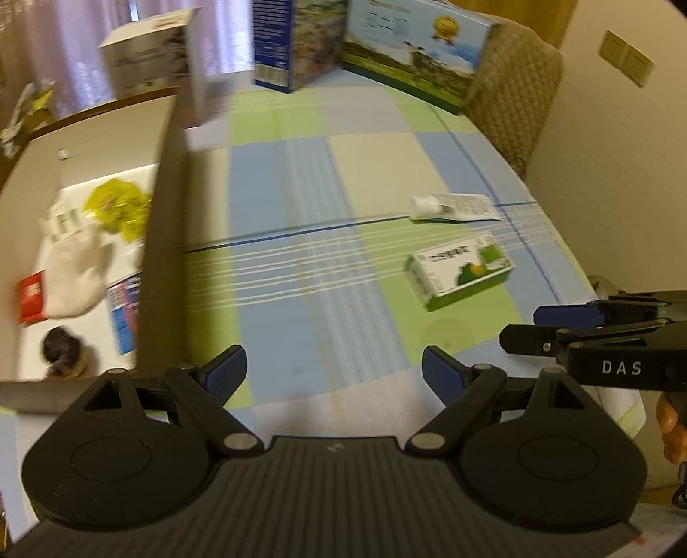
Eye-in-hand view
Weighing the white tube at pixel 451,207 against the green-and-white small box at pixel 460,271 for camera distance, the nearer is the green-and-white small box.
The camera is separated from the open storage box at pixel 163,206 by 9.5 inches.
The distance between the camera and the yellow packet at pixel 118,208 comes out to 12.3 inches.
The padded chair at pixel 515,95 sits 26.7 inches from the camera.
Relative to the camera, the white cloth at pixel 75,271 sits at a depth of 9.9 inches.
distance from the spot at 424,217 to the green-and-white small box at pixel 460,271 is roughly 3.6 inches
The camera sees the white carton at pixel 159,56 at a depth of 12.4 inches.
